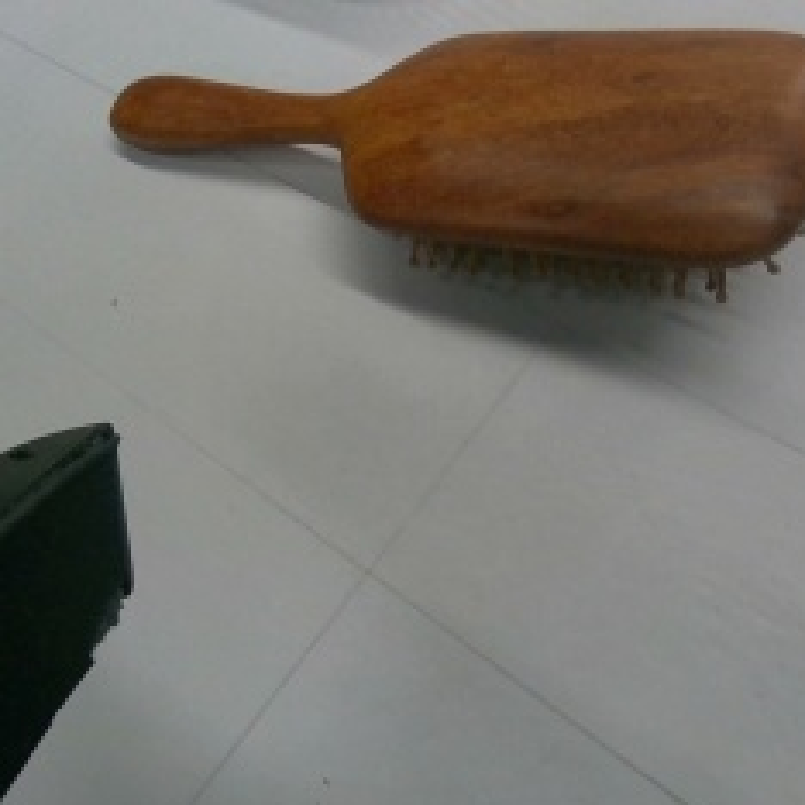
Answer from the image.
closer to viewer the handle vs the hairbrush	The hairbrush
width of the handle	2.2 cm
